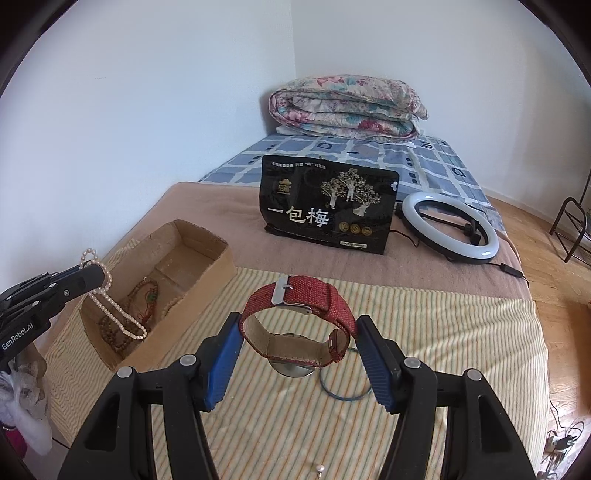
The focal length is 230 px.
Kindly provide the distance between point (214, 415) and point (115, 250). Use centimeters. Approximately 46.5 centimeters.
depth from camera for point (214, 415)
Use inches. Around 8.2 inches.
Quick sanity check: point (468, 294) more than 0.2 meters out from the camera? Yep.
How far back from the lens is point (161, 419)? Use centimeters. Roughly 19.5 centimeters from the viewpoint.
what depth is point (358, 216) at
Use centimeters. Close to 35.7 centimeters.
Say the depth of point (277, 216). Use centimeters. Its depth is about 40.7 centimeters.
